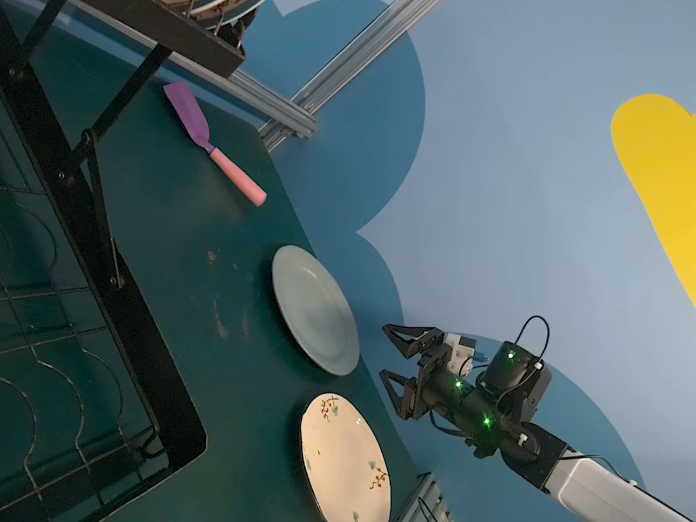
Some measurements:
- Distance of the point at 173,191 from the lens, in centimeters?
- 55.9 cm
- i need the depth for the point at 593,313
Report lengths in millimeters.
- 717 mm
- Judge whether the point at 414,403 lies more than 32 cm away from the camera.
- yes
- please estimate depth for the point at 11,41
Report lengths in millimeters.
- 382 mm
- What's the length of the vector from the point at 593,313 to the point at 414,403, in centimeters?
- 35.4 cm
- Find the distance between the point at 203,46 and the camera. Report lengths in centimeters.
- 25.8 cm
